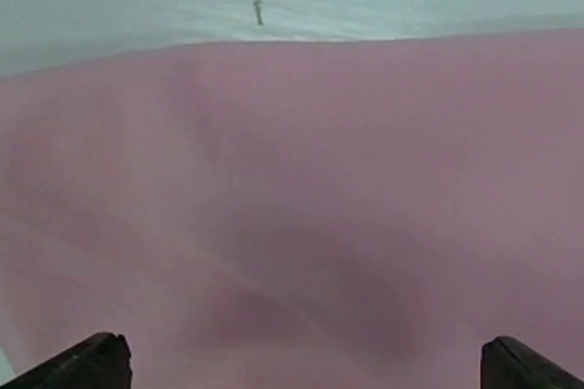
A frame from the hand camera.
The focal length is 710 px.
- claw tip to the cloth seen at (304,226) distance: 47 mm
